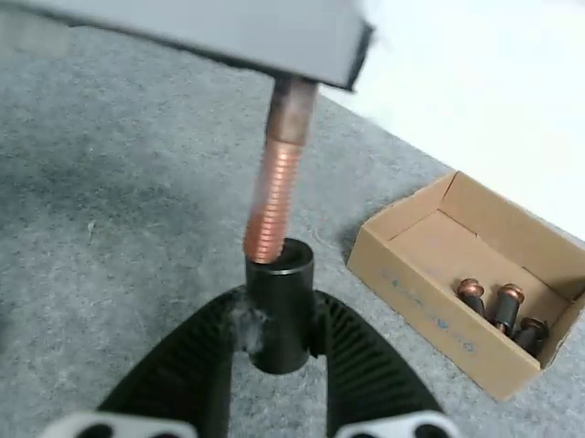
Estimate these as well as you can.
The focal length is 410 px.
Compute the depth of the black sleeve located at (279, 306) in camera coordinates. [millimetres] about 114 mm
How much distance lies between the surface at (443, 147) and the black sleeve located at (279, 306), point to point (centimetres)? about 45.1 cm
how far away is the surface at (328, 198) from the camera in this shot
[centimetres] about 42.1 cm
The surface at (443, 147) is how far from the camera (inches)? about 20.1 in
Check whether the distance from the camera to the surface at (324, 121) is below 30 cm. nope
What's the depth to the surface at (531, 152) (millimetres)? about 452 mm
